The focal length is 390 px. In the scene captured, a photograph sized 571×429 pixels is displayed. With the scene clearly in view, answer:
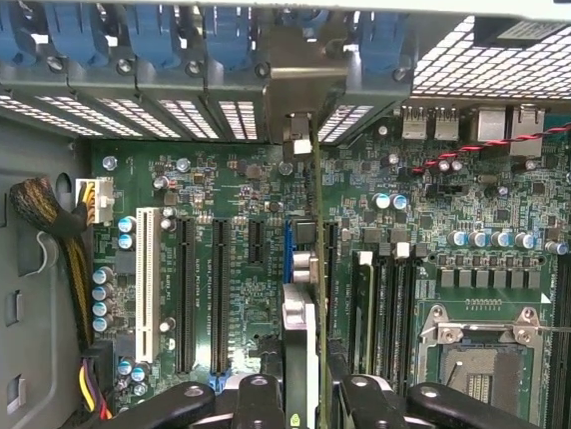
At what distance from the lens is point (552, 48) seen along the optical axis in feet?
0.441

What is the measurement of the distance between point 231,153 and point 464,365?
187mm

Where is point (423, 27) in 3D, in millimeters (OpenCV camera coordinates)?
(41, -55, 117)

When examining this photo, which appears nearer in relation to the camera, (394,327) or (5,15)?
(5,15)

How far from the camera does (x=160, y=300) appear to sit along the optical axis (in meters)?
0.225

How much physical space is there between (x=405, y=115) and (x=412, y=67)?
3.84 inches

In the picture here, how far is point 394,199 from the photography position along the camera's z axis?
0.222 m

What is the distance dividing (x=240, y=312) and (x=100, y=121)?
12.6cm

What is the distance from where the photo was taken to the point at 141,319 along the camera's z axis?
0.213 m

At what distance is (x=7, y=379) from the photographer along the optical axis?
16.2cm

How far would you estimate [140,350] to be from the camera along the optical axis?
212 mm

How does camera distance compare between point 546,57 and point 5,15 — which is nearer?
point 5,15

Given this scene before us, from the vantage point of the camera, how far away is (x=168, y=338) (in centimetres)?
22.6

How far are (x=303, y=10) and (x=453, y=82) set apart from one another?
0.096 metres

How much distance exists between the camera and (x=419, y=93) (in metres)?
0.191

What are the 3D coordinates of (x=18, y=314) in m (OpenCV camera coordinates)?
(-0.116, 0.043, 0.166)

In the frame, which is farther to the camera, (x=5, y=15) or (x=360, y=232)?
(x=360, y=232)

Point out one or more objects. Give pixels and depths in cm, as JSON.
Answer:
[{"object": "gpu", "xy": [300, 359], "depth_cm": 13.4}, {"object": "blue slot clips", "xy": [150, 30], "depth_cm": 10.1}, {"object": "CPU socket", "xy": [478, 350], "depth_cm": 23.3}, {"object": "green motherboard", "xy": [210, 179], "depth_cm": 22.5}]
